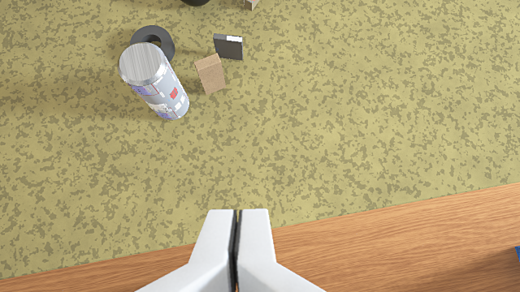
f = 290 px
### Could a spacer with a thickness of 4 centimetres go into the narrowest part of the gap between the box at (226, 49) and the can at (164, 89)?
yes

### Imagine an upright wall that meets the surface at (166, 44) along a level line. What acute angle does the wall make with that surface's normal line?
1°

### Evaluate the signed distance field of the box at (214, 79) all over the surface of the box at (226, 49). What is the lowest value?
4 centimetres

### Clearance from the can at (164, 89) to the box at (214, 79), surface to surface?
3 centimetres

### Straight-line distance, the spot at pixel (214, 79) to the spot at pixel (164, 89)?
9 centimetres

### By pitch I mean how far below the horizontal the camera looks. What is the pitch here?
78°

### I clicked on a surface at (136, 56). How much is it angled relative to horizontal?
0°

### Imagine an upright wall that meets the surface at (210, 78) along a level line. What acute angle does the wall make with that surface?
0°

